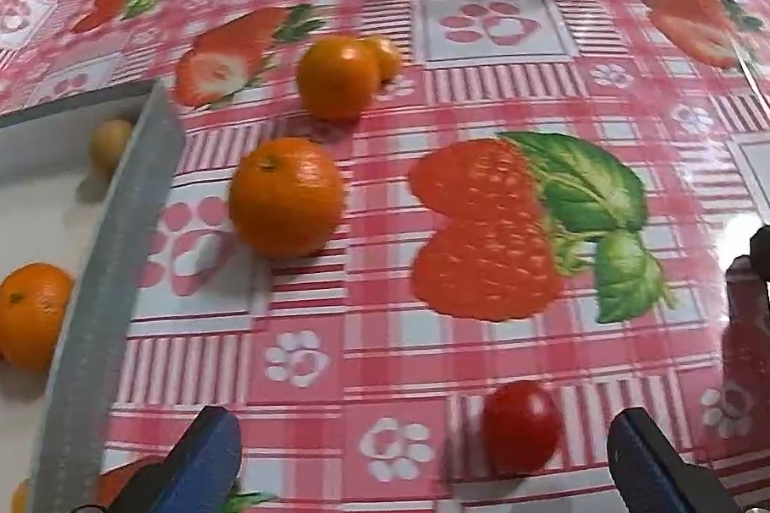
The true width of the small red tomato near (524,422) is 2 cm.
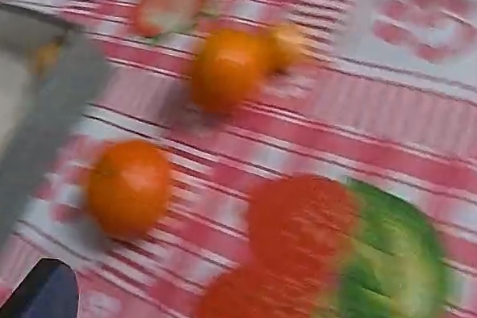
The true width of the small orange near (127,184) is 3 cm.
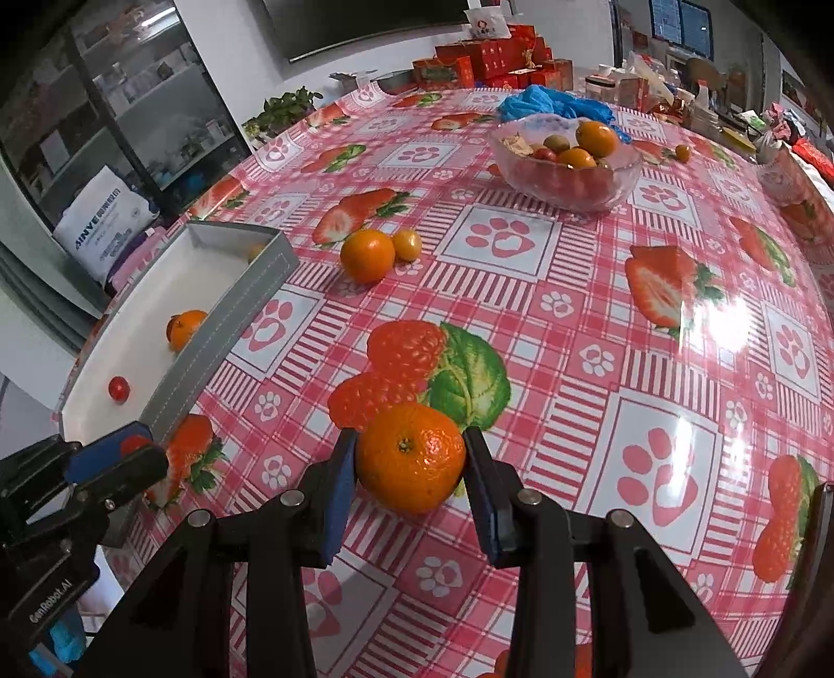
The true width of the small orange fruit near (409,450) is 4 cm.
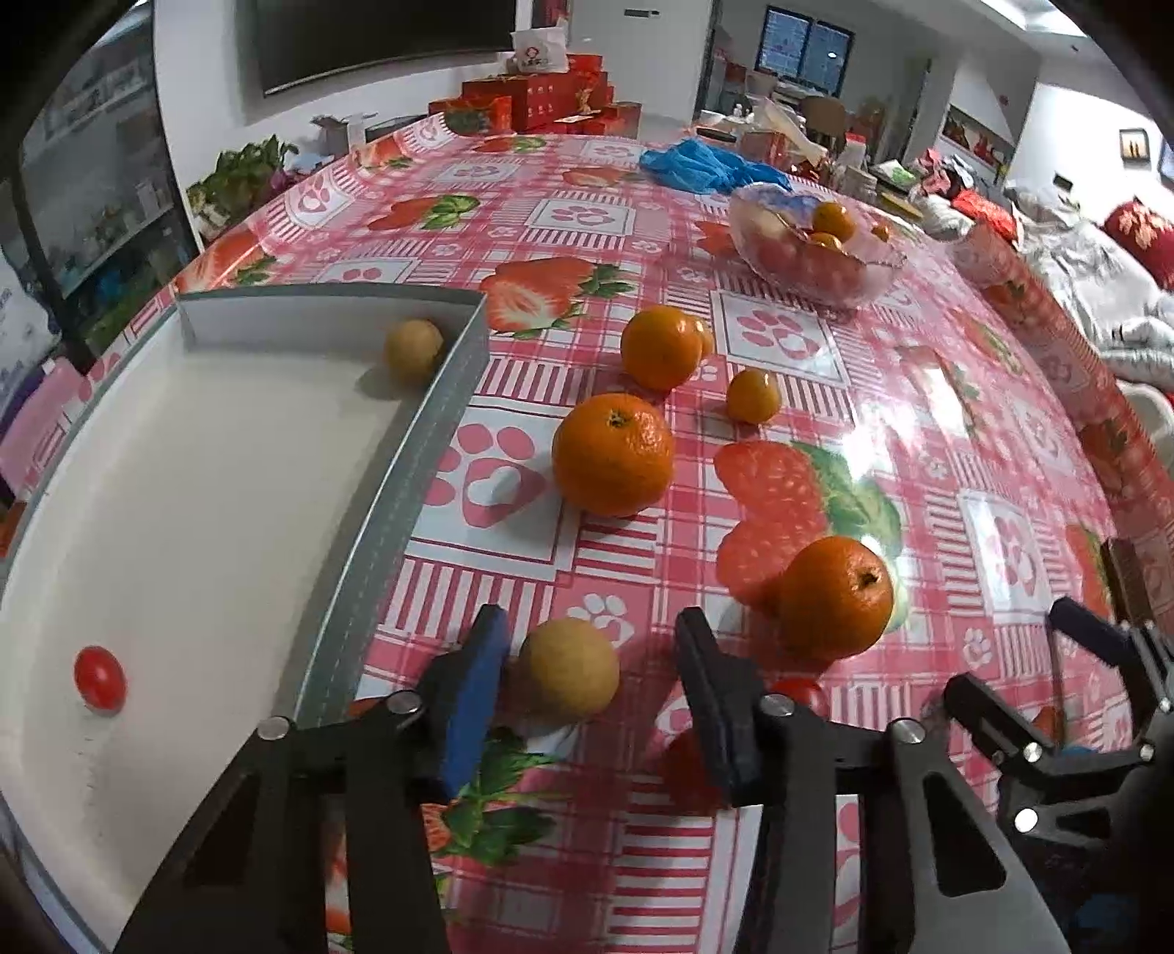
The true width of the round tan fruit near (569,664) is 2 cm.
